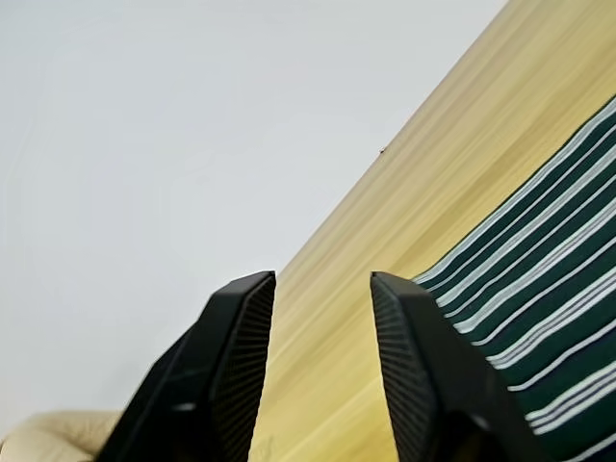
Q: Check whether the distance from the camera to the striped cloth at column 540, row 290 exceeds 100 mm. (Y/N)
A: Y
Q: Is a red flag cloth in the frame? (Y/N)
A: N
Q: Distance of the spot at pixel column 308, row 337 from camera < 220 mm? (Y/N)
A: N
Q: In this image, which is closer: the spot at pixel column 222, row 295 or the spot at pixel column 371, row 97?
A: the spot at pixel column 222, row 295
